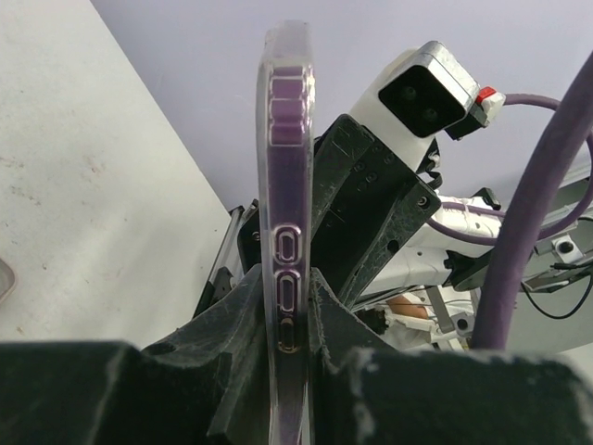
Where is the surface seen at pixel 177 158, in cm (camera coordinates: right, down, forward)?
(-20.0, -10.7, 67.9)

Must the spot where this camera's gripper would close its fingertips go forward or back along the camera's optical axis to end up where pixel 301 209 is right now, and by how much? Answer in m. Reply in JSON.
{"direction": "back", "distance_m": 0.060}

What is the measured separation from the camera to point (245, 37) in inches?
27.04

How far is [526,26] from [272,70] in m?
0.801

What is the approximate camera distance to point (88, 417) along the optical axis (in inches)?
1.22

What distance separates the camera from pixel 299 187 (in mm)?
87

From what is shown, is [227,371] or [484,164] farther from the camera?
[484,164]

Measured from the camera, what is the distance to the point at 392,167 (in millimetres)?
242

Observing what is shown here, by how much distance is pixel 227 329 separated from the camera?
0.282 ft

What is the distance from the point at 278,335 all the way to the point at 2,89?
429 mm

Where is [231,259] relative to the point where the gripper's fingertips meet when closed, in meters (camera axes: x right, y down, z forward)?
(-0.105, 0.042, 0.516)

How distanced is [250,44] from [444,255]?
18.61 inches

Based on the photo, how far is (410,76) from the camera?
22.1 centimetres

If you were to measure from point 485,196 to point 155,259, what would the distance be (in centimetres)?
42.9

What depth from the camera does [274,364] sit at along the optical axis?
0.106m

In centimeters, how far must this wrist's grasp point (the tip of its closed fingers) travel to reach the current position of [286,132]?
7.8

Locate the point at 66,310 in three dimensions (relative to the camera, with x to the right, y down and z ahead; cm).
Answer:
(-20.3, 7.7, 35.3)

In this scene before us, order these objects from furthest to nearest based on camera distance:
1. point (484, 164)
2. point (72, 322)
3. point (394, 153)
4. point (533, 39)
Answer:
point (484, 164), point (533, 39), point (72, 322), point (394, 153)

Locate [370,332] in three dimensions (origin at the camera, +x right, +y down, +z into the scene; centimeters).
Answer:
(1.5, 2.3, 8.3)

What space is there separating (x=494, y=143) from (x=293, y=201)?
0.843m

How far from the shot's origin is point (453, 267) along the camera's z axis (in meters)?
0.527

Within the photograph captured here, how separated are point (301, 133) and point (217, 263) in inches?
23.08

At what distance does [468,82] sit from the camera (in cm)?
22.0

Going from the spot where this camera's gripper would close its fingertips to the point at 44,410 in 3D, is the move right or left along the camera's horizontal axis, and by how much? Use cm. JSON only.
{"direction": "left", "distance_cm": 1.7}

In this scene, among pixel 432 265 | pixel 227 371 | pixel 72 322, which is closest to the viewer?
pixel 227 371

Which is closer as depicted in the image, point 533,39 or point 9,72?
point 9,72

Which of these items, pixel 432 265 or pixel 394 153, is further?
pixel 432 265
